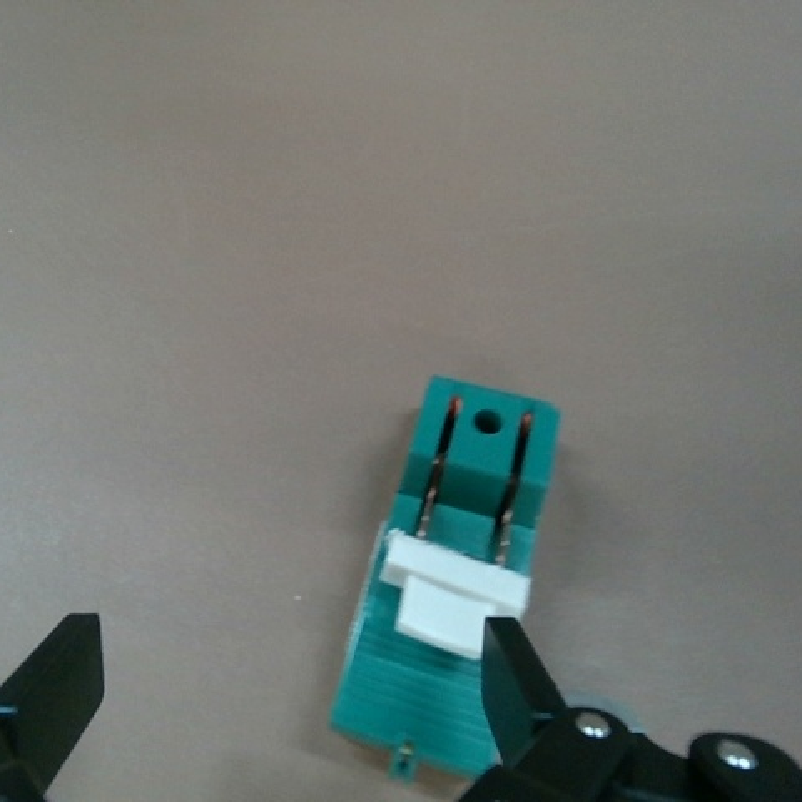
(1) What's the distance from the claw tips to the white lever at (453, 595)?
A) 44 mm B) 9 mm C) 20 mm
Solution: A
